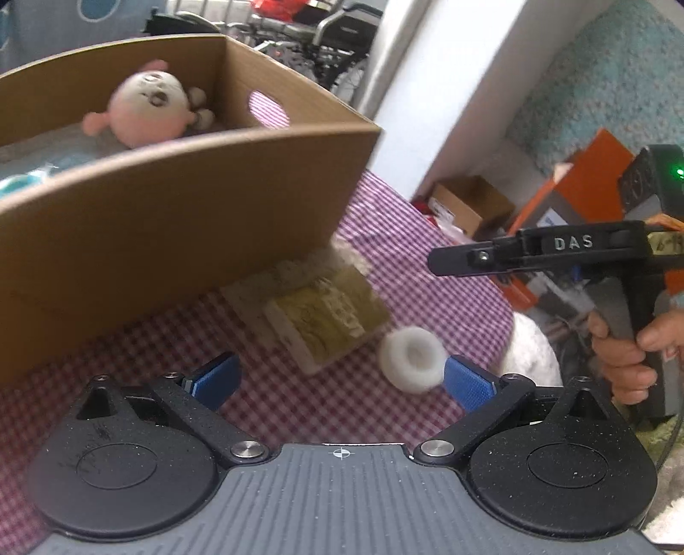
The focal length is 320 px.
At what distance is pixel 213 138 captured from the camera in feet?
0.410

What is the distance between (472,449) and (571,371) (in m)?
0.960

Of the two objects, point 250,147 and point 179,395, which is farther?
point 250,147

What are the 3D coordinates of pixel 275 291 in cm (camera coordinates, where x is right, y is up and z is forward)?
(-5.2, -0.7, 23.7)

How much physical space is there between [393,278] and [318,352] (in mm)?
124

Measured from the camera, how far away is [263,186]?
169mm

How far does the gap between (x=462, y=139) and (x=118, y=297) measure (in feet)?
3.519

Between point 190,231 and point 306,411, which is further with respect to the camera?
point 306,411

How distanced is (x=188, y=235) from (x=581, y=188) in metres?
0.739

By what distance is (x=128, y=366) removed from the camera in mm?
161

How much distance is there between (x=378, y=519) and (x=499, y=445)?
0.035 meters

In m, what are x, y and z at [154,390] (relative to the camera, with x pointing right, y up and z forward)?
(-0.057, -0.033, 0.080)

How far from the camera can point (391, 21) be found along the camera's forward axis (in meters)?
0.821

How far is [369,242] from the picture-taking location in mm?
311

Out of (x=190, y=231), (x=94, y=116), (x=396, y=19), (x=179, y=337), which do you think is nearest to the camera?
(x=190, y=231)

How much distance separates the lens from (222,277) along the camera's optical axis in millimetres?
211

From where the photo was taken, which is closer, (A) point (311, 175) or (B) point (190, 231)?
(B) point (190, 231)

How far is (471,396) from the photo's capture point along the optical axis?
10.9cm

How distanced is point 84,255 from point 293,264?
16.5 cm

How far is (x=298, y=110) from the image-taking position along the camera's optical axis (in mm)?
258

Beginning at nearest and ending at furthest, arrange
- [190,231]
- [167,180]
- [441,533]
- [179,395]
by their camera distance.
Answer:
[441,533], [179,395], [167,180], [190,231]

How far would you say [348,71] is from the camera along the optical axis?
3.605 ft

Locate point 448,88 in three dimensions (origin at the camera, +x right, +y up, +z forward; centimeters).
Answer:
(31.6, 58.9, 80.9)
